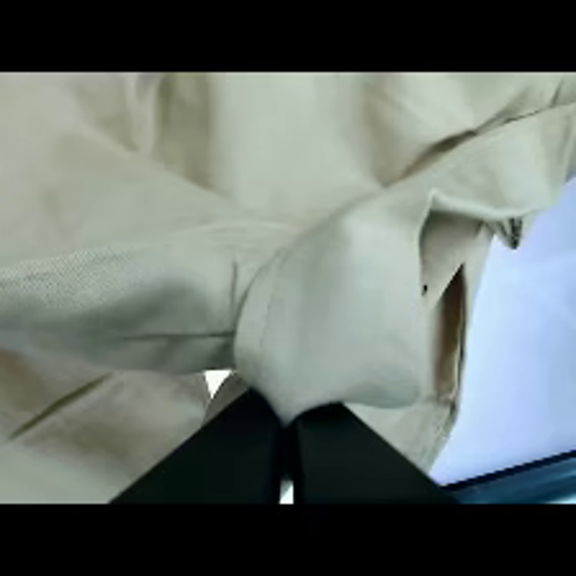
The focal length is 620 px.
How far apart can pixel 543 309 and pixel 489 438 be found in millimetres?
80

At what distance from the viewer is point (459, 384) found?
33.7 centimetres

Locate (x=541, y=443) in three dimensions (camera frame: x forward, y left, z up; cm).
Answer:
(36.0, -15.9, -8.5)

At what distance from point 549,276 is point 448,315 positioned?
0.233ft

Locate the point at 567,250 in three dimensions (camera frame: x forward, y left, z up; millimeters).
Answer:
(358, -173, 27)

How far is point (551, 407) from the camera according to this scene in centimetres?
36.0

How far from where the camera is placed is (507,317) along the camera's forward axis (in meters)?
0.349

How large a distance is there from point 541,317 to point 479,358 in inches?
1.84

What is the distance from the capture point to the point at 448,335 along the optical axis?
0.335 m

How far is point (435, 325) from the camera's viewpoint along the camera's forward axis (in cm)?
33.3

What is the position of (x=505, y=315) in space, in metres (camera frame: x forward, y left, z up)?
(0.348, -0.133, -0.010)

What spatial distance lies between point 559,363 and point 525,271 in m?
0.059

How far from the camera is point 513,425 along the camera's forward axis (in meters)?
0.353

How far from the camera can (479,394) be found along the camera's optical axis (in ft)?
1.132

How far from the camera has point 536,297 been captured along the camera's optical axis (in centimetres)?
35.4

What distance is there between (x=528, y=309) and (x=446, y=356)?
2.36 inches

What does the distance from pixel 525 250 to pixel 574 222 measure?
38 millimetres

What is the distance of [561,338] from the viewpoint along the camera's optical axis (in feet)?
1.182
